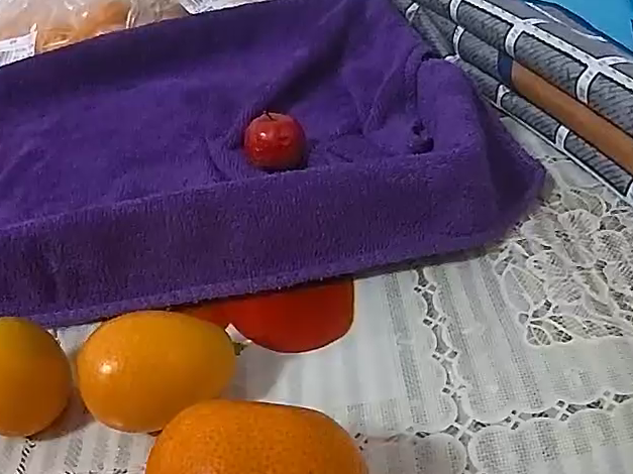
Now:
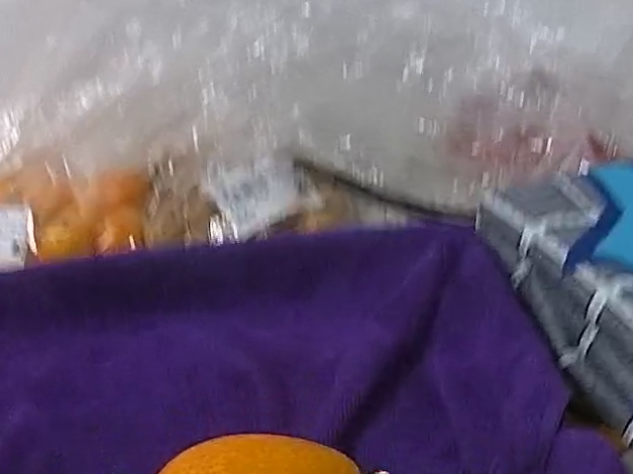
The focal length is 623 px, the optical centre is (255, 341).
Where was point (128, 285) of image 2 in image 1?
[112, 57]
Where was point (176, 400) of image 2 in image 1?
[147, 117]
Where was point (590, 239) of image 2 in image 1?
out of view
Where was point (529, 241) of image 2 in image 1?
out of view
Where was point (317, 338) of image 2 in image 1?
[256, 69]
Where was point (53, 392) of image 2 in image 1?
[53, 132]
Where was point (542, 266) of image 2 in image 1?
out of view
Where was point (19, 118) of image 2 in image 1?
out of view
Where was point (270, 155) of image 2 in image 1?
out of view
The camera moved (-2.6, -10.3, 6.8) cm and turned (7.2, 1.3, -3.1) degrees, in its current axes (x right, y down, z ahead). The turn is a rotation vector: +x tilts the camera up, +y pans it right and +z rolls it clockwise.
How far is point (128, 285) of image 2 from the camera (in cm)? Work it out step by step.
In image 1: (112, 57)
Lens distortion: too large to triangulate
Depth by eye ≈ 28.0 cm
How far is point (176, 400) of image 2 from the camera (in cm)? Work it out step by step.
In image 1: (147, 117)
Lens distortion: too large to triangulate
Depth by eye ≈ 24.4 cm
